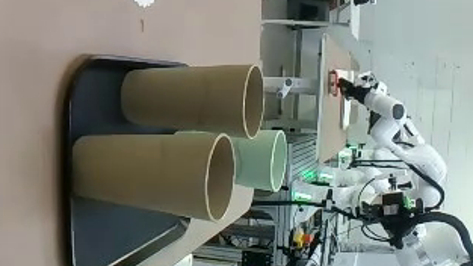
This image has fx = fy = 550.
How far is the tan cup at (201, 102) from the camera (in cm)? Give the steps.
True span ≈ 17.0 cm
Endpoints: (121, 102), (263, 102)
Apparent span = 263 - 121 = 142 px
Distance = focal length * true span / apparent span = 550 * 17.0 / 142 = 65.8 cm
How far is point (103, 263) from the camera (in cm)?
62.9
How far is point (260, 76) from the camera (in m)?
0.65
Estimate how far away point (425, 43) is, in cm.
542.8
